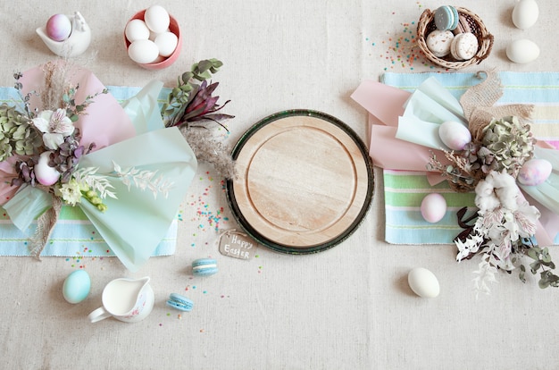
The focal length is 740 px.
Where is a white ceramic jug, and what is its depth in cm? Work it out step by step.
Location: (125, 300)
Edge pixels: (87, 316), (153, 290)
Apparent span = sqrt((153 - 87)**2 + (316 - 290)**2) = 71 px
Actual span ~ 11.7 cm
Distance from the camera = focal length * actual span / apparent span = 740 * 11.7 / 71 = 121.9 cm
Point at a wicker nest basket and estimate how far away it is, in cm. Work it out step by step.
Location: (448, 59)
Edge pixels: (417, 33), (492, 45)
Apparent span = sqrt((492 - 417)**2 + (45 - 33)**2) = 76 px
Actual span ~ 13.7 cm
Distance from the camera = focal length * actual span / apparent span = 740 * 13.7 / 76 = 133.4 cm
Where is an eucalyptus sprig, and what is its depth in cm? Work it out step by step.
Location: (194, 97)
Edge pixels: (171, 126), (218, 60)
Apparent span = sqrt((218 - 171)**2 + (126 - 60)**2) = 81 px
Actual span ~ 14.2 cm
Distance from the camera = focal length * actual span / apparent span = 740 * 14.2 / 81 = 129.7 cm
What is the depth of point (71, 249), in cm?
130.2
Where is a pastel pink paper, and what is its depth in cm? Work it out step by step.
Location: (94, 113)
Edge pixels: (31, 69), (132, 137)
Apparent span = sqrt((132 - 31)**2 + (137 - 69)**2) = 122 px
Actual span ~ 20.7 cm
Distance from the camera = focal length * actual span / apparent span = 740 * 20.7 / 122 = 125.6 cm
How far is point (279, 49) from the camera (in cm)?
138.5
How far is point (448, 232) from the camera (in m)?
1.318
